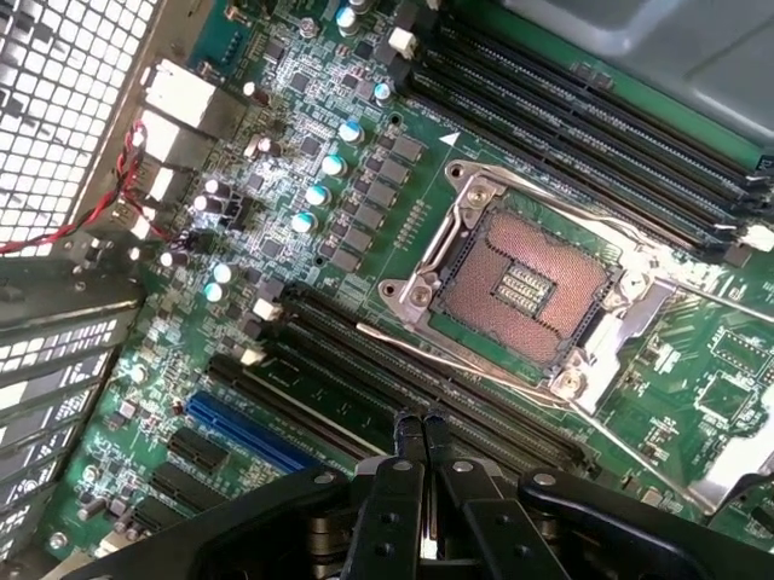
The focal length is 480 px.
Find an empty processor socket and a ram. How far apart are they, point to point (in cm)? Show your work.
Empty processor socket: pixel (521, 284), depth ~ 19.4 cm
Ram: pixel (331, 389), depth ~ 20.1 cm
Difference across the image ~ 9.0 cm
Depth difference = 20.1 - 19.4 = 0.7 cm
Straight-line distance = sqrt(difference across the image**2 + depth difference**2) = sqrt(9.0**2 + 0.7**2) = 9.0 cm
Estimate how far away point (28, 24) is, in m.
0.128
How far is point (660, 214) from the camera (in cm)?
18.3
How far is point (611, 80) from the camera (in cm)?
18.0
